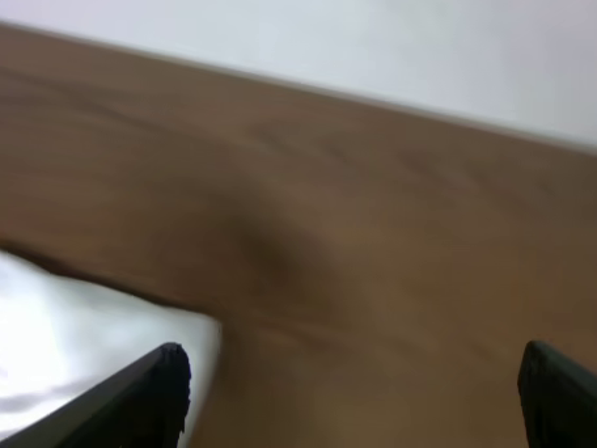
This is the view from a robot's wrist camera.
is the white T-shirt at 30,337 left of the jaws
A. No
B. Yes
B.
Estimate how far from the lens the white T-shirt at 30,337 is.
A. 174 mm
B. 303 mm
B.
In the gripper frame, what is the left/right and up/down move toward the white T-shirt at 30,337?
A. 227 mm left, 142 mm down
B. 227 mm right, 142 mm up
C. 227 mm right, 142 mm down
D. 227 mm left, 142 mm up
A.
